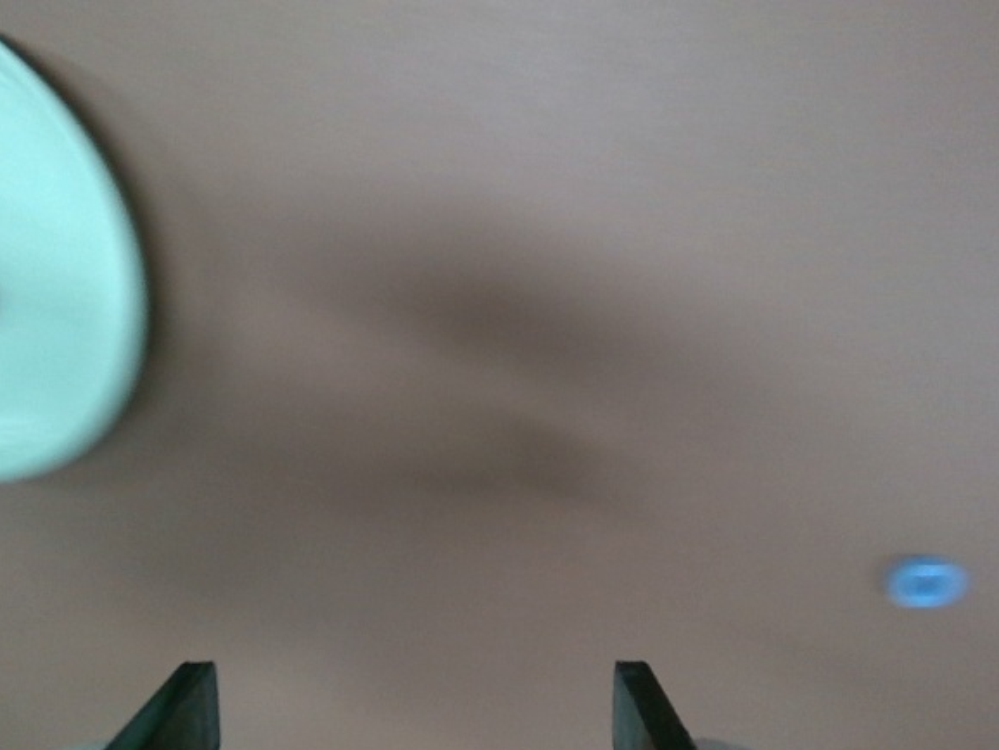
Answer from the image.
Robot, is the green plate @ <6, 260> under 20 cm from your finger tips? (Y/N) N
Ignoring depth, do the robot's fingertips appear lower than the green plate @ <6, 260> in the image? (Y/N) Y
